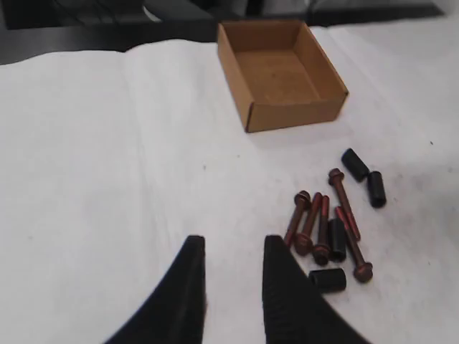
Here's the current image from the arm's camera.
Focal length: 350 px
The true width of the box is 139 millimeters.
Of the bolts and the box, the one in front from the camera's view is the bolts.
